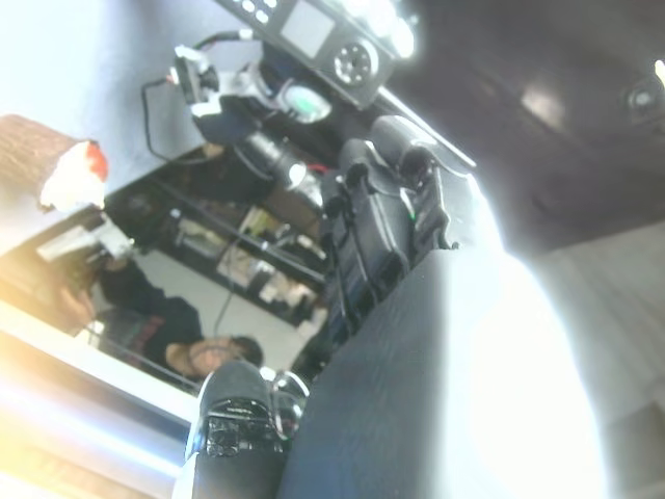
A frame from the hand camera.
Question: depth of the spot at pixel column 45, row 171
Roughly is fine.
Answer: 22 cm

